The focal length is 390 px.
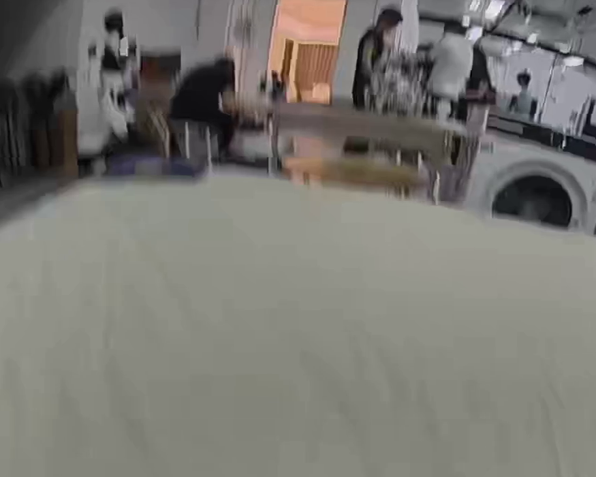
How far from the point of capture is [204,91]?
3098 millimetres

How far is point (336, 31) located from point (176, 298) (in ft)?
21.357

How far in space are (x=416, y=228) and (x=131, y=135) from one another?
3.356 m

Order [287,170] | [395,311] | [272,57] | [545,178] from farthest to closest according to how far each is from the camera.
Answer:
[272,57]
[287,170]
[545,178]
[395,311]

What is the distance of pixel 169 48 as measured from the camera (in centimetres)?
539.6

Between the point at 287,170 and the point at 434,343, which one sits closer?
the point at 434,343

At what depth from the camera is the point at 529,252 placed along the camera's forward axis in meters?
0.691

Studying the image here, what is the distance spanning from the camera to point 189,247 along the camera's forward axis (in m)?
0.578

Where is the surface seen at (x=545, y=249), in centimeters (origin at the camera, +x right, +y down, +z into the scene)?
(52.9, 0.4, 72.6)

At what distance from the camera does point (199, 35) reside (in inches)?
217.71

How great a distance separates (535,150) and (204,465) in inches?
58.15

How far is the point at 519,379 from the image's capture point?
1.112 feet

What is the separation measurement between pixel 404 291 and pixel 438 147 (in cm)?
127.6

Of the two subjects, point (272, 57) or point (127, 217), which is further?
point (272, 57)

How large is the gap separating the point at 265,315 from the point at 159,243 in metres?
0.253

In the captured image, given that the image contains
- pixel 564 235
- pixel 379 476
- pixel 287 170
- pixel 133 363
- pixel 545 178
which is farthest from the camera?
pixel 287 170

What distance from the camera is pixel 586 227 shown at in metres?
1.298

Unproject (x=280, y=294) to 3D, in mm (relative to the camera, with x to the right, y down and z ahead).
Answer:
(-21, 66, 471)

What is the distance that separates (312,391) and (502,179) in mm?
1337

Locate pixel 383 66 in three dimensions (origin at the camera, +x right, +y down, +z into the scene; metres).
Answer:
(0.322, -0.759, 1.588)

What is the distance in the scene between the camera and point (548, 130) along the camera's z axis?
123.0 cm

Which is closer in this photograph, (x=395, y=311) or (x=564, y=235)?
(x=395, y=311)

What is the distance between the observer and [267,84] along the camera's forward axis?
346.8 cm
